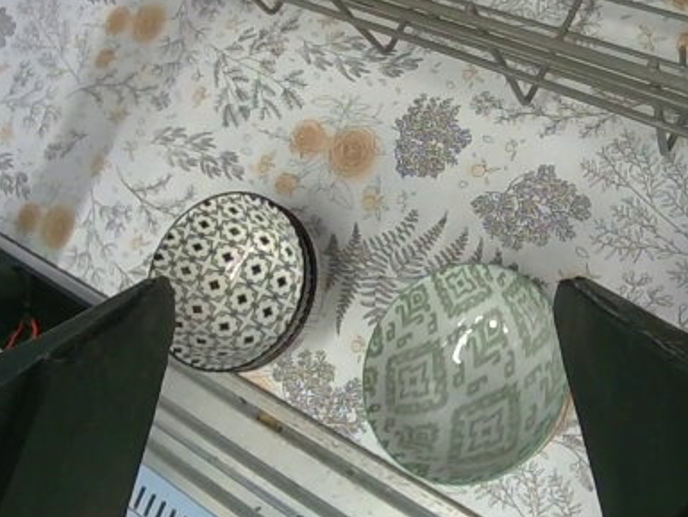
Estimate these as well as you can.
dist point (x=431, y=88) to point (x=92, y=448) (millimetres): 422
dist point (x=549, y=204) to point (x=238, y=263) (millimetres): 201
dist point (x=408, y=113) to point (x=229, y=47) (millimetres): 183
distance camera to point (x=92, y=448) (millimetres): 110
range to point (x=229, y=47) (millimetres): 582
